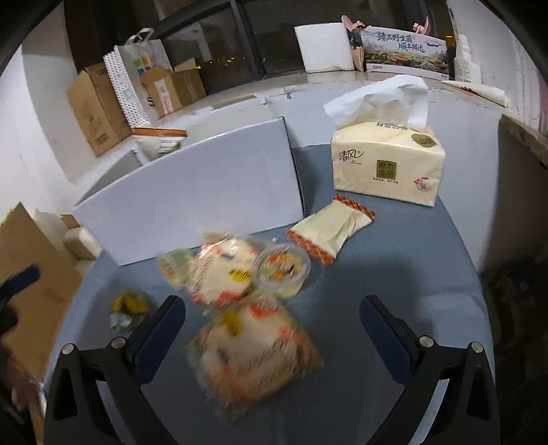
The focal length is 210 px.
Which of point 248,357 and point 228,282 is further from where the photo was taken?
point 228,282

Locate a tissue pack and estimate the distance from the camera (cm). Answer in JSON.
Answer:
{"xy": [386, 164], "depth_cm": 19.6}

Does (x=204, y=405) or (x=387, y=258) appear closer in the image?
(x=204, y=405)

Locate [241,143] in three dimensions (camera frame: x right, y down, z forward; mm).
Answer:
(-25, -81, 169)

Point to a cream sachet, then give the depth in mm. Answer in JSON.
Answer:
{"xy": [329, 227], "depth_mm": 201}

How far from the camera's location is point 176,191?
196mm

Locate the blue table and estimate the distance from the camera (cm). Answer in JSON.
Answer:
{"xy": [427, 273], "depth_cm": 15.2}

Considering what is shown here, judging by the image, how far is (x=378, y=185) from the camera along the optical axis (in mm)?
220

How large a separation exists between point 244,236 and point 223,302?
0.301 ft

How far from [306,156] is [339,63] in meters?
0.458

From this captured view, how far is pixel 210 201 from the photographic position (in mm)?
210

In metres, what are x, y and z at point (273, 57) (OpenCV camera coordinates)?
(0.013, -0.744, 0.636)

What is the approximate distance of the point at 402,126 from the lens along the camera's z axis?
0.182 metres

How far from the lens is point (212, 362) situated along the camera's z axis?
0.433ft

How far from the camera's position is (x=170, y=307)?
90mm

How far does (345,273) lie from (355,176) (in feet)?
0.397

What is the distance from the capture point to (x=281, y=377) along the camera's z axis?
117 mm

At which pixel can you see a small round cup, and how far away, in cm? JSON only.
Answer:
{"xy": [282, 266], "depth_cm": 16.8}

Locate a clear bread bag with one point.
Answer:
(253, 356)

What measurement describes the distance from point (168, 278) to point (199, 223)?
73 mm

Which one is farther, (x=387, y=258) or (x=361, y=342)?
(x=387, y=258)

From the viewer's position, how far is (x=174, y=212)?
214 millimetres
